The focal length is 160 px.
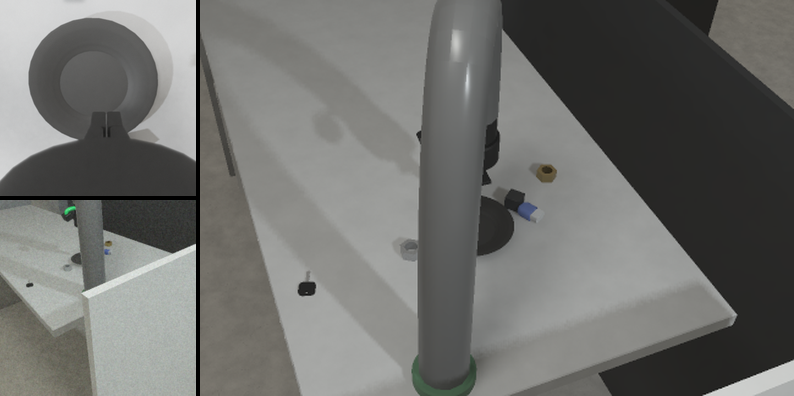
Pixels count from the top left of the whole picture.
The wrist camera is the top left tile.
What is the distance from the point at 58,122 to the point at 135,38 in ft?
0.436

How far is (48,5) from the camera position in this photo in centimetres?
16.4

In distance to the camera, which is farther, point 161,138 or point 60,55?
point 161,138

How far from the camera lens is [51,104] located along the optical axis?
0.195m

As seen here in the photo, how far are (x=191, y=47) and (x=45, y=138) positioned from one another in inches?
8.65

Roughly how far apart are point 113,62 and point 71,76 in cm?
5.2

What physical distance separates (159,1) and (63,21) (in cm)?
10.1

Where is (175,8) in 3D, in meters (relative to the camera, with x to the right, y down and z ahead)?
(0.080, -0.093, 0.161)

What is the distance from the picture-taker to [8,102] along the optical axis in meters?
0.207

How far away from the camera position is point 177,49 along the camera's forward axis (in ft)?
0.578

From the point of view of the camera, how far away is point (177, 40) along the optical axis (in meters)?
0.173

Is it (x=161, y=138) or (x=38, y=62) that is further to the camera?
(x=161, y=138)

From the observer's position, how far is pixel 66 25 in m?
0.157

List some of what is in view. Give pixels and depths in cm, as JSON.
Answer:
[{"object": "plate", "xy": [92, 75], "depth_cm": 18.7}]

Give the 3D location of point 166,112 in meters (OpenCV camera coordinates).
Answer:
(0.091, 0.019, 0.207)

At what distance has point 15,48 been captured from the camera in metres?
0.181

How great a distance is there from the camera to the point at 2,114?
0.703 feet
